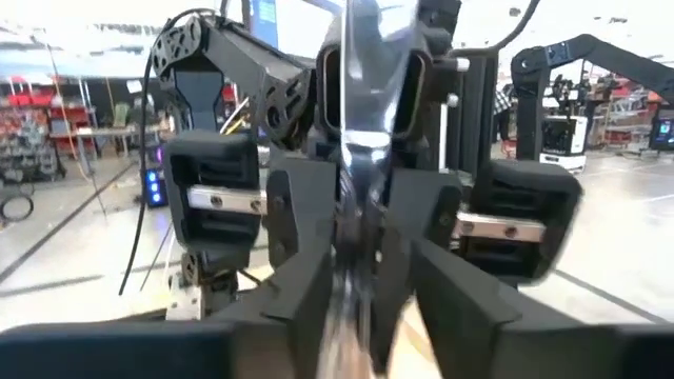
What's the depth of the spot at (348, 77) in this frame (feet)? Number only.
=> 0.4
Say the depth of the spot at (302, 242). (in feet) Number only.
=> 0.4
Please report the distance between the lens and the spot at (120, 241). (in feet) Number only.
=> 9.8
How far does the camera sit from the spot at (5, 230) (feet)? Number only.
=> 10.7
Less than 10ft between the lens and the spot at (37, 56)? Answer yes or no.
=> no
Order the spot at (600, 236) and the spot at (541, 258) by distance to the camera: which is closest?
=> spot at (541, 258)
